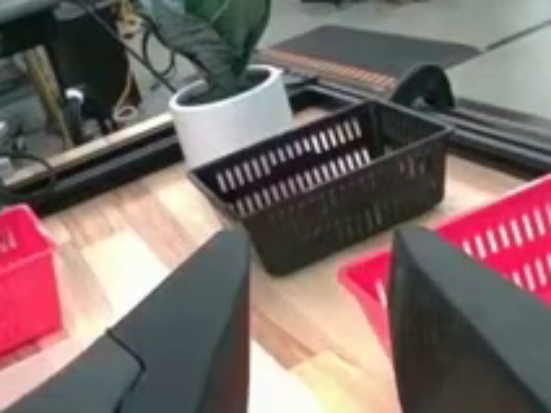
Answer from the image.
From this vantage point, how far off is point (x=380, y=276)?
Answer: I'd say 415 millimetres.
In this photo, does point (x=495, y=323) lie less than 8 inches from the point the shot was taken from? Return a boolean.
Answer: true
